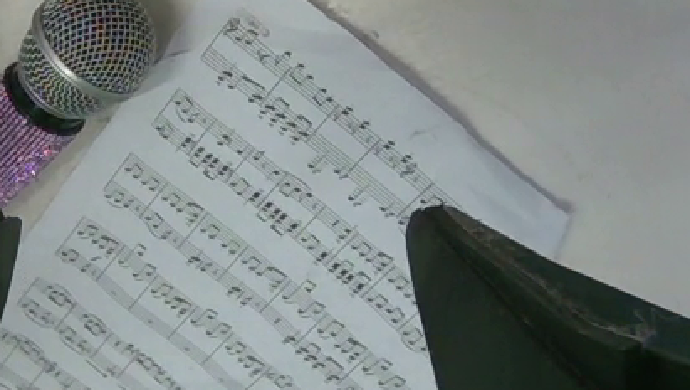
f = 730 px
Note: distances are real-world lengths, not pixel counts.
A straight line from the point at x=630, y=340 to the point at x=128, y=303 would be 30.4 centimetres long.
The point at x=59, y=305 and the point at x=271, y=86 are 16.4 centimetres apart.
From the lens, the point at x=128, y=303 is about 35.2 centimetres away.
